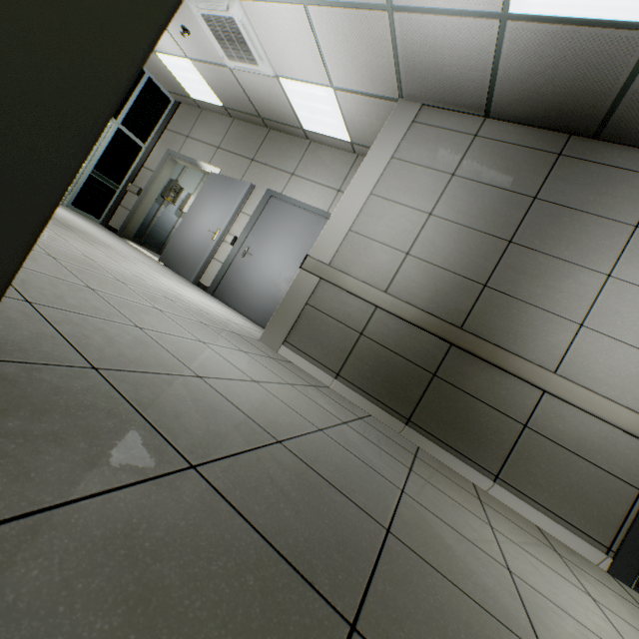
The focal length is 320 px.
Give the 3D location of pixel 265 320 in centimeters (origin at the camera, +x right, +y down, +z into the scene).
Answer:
(-89, 2, 521)

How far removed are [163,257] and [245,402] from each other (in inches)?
221

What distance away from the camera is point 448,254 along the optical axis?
3223 mm

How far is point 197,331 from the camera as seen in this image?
7.73 ft

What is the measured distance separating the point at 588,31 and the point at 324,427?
3325mm

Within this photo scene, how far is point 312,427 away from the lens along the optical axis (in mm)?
1705

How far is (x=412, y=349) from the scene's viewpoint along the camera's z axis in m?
3.13

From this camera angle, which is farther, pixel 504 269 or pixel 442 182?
pixel 442 182

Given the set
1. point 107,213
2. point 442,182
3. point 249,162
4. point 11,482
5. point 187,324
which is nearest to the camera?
point 11,482

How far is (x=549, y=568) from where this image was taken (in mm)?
1670

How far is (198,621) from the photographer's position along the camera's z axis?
19.3 inches

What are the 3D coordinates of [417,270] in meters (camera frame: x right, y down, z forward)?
(1.01, -0.51, 3.29)

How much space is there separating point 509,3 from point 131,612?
12.5 ft

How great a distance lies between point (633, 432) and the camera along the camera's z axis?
7.91ft

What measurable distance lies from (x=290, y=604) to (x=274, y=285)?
4882 millimetres

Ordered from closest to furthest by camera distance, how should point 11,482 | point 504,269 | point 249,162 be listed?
point 11,482
point 504,269
point 249,162

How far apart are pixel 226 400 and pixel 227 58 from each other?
546 cm

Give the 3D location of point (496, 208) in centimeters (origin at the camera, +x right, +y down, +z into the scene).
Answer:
(175, -110, 316)

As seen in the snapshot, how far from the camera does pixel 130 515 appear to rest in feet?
1.96

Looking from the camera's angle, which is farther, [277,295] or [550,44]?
[277,295]

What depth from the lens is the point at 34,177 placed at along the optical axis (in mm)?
414

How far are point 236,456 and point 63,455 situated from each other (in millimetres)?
468

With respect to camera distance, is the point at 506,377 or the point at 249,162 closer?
the point at 506,377
